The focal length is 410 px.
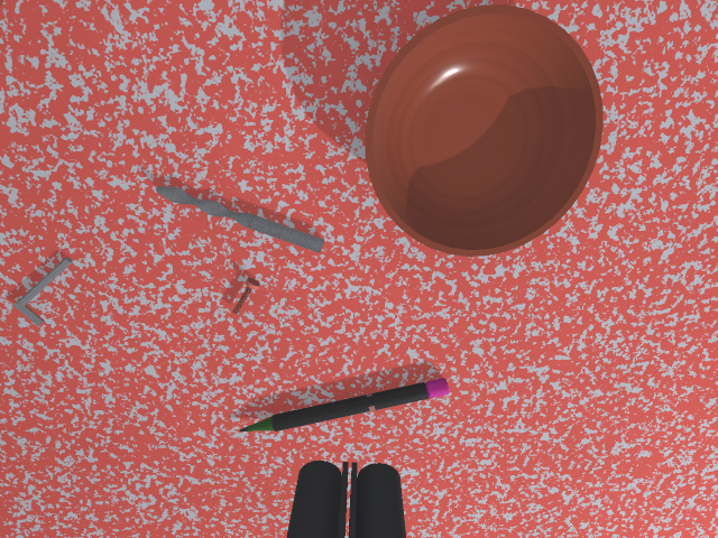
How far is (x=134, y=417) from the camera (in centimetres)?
23.4

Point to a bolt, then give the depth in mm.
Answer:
[250,286], 205 mm

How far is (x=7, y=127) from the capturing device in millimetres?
184

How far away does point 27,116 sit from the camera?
0.18m

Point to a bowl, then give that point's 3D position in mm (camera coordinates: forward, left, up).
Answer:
(484, 130), at (189, -57, 63)

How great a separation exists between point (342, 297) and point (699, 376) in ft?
0.70

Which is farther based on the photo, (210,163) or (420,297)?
(420,297)

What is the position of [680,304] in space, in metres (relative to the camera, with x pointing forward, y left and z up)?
(0.225, -0.175, -0.019)

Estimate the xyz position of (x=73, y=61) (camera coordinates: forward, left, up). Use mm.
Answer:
(177, 122, 89)

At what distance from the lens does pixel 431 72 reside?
0.574 ft

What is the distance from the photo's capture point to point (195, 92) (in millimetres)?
183

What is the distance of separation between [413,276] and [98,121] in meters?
0.16

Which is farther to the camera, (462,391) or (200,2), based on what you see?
(462,391)

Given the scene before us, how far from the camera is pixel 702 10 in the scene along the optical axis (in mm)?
180

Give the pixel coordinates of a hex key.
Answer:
[38, 288]

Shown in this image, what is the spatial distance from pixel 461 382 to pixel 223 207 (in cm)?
15.9

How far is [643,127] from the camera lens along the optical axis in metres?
0.20

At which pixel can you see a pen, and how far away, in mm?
(351, 406), 228 mm

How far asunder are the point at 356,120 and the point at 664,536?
337 mm

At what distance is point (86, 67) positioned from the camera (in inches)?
7.00

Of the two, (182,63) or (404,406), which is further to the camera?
(404,406)
